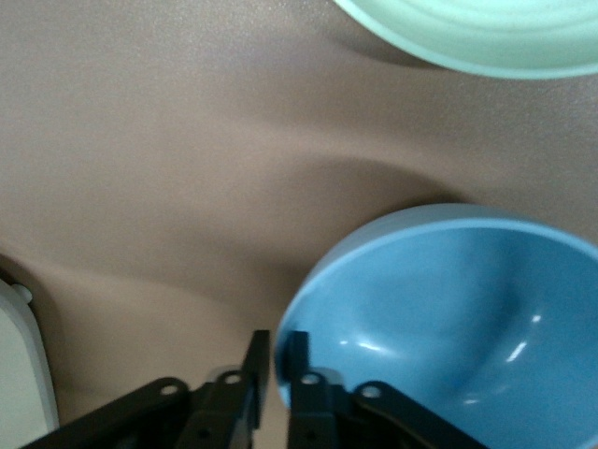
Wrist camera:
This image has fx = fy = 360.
Input: Which of pixel column 113, row 411 or the blue bowl at column 448, row 319 is the shorter distance from the camera?
Output: pixel column 113, row 411
Input: quick q: pixel column 422, row 44 farther from cam than pixel column 520, row 399? True or false?
Output: false
Input: What distance is there between pixel column 31, row 316 and the blue bowl at column 448, row 319?
Output: 23.7 centimeters
Input: Quick one: depth of pixel column 57, row 261?
Output: 20.5 centimeters
Input: How far does pixel column 31, row 316 lie from the point of view of this shot?
Output: 21.2 centimeters
Input: Distance, pixel column 520, row 399 to pixel column 113, row 411?
Output: 16.7 centimeters
